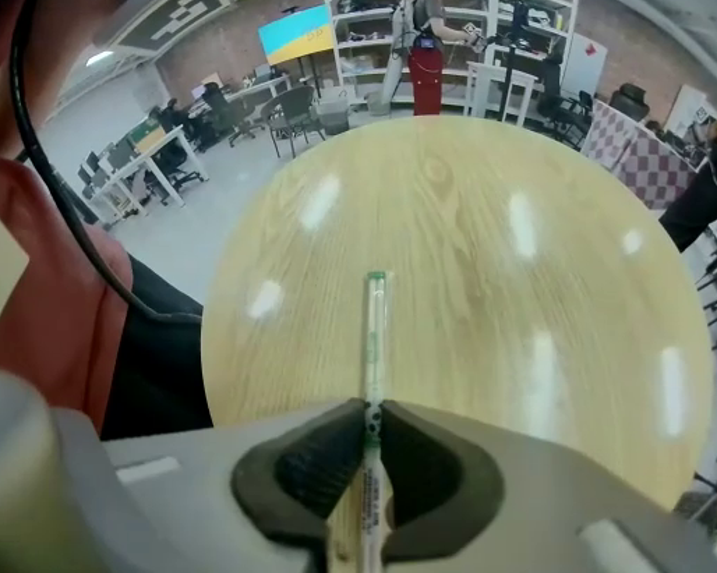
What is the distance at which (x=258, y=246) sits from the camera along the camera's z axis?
19.0 cm

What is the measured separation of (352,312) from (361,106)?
3.603 meters

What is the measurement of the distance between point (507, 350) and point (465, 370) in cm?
3.2

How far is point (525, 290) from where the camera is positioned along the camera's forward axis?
5.01 inches

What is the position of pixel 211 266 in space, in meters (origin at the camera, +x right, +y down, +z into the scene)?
(-1.027, -0.142, 1.309)

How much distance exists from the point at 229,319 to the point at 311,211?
126mm

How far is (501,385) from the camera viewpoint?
0.100 meters

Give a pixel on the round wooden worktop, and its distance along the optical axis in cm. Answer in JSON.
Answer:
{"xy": [512, 248], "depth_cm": 14.7}

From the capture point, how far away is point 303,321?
14.4 centimetres

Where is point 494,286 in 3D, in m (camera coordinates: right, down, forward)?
(0.098, -0.001, 0.134)

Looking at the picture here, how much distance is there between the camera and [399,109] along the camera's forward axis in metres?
2.429

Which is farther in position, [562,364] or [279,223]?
[279,223]

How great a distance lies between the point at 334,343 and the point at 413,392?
2.27 inches

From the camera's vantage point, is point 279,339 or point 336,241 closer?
point 279,339

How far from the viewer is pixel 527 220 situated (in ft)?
0.526

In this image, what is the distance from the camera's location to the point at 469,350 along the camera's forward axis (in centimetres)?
11.5

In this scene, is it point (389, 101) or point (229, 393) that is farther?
point (389, 101)

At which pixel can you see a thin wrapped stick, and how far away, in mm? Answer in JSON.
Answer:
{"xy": [373, 339], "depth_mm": 127}

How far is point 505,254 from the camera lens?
0.478 feet
